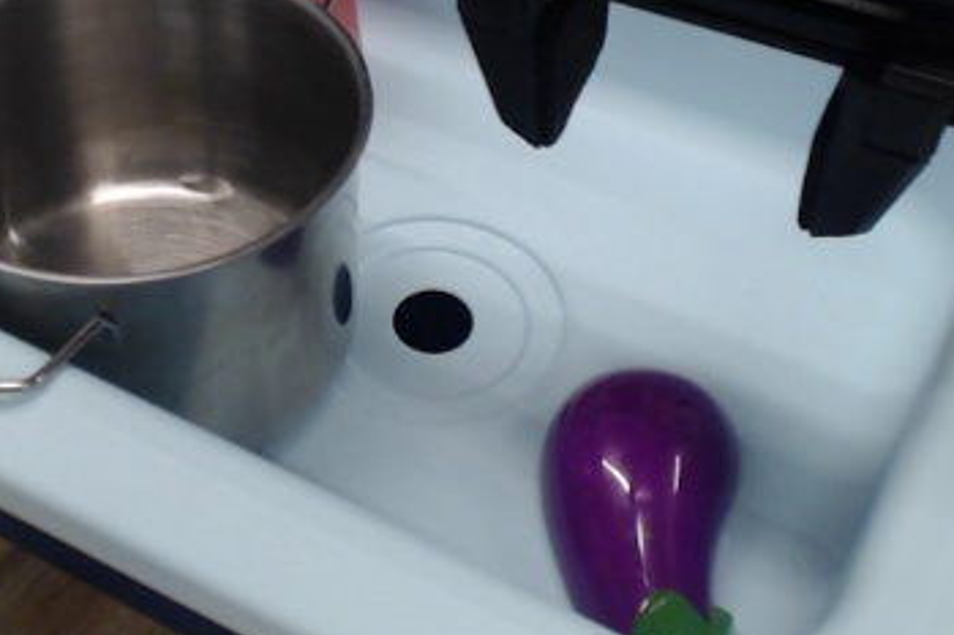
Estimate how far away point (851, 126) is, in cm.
25.1
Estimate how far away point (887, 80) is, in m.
0.240
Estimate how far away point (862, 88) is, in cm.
24.3
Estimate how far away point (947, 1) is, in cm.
24.0
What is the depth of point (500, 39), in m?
0.276
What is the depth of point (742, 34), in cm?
26.1
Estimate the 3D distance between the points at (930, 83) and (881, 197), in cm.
3.1
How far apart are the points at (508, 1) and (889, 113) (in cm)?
6.1
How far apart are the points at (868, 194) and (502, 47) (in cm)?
6.3
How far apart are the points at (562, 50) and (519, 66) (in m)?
0.013
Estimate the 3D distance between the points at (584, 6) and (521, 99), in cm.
2.1
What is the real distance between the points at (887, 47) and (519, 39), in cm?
5.8
